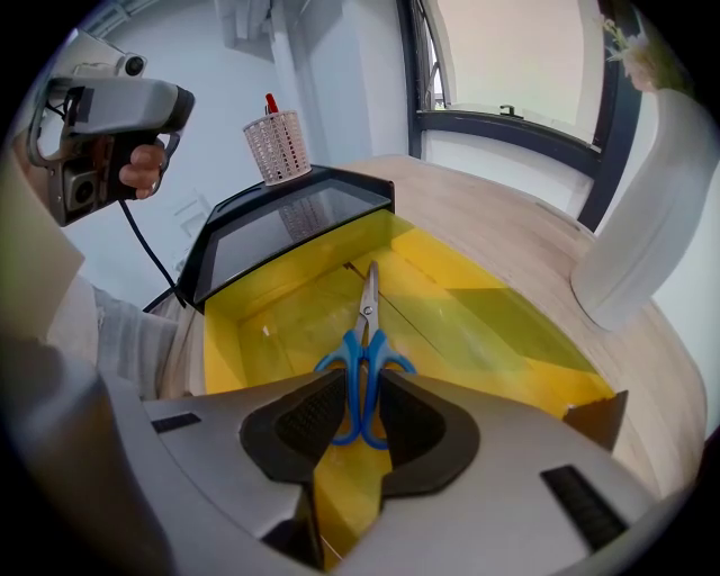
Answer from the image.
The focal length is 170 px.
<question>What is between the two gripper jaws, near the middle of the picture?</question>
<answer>A pair of scissors</answer>
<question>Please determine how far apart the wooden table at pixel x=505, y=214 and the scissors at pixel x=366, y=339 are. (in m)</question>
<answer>roughly 0.321 m</answer>
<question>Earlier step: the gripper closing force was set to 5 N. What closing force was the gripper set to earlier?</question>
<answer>The gripper closing force was set to 5 N.</answer>
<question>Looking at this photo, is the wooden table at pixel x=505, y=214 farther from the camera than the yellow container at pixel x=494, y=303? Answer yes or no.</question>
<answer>yes</answer>
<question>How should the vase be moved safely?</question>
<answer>Keep it upright and grip it gently</answer>
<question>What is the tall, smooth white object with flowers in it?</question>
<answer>It is a white flower vase.</answer>
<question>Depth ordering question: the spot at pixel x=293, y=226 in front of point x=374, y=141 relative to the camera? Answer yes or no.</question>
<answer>yes</answer>
